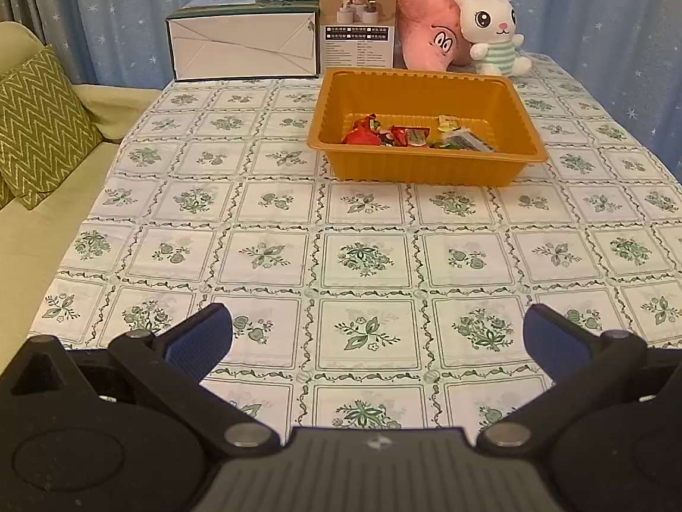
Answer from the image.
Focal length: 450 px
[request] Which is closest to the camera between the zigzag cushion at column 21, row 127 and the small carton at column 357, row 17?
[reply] small carton
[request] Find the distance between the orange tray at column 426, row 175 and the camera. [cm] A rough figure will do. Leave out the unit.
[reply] 52
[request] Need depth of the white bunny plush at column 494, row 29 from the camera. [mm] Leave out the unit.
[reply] 726
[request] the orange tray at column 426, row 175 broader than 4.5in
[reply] yes
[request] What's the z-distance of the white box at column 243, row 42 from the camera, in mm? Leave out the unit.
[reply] 724
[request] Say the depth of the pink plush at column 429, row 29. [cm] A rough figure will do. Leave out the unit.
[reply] 76
